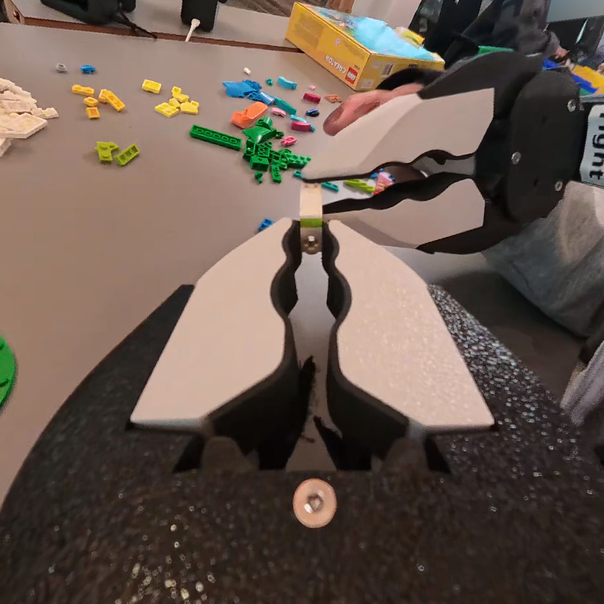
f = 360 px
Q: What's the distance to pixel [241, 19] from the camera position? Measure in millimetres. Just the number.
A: 585
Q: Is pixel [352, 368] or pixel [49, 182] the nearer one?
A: pixel [352, 368]
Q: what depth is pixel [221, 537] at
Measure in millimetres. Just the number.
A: 51
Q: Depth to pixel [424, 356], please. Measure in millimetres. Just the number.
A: 78
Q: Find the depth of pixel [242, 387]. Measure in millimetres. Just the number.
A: 72
